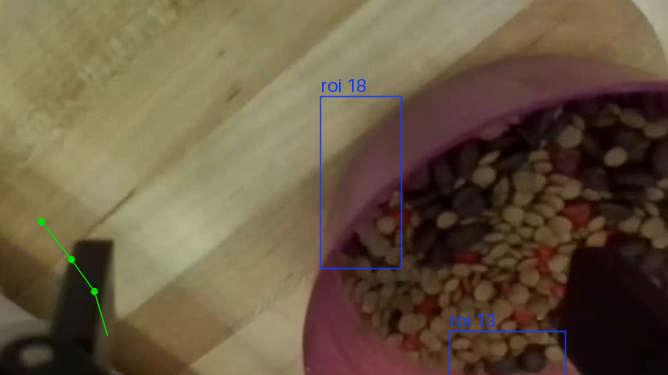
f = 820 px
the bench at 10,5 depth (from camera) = 18.3cm
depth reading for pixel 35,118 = 19.8cm
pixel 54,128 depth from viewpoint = 20.0cm
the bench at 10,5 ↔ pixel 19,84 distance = 2.0cm
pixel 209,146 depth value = 20.8cm
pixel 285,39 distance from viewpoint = 19.7cm
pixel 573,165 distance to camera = 21.7cm
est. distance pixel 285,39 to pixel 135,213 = 6.2cm
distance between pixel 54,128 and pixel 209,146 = 4.0cm
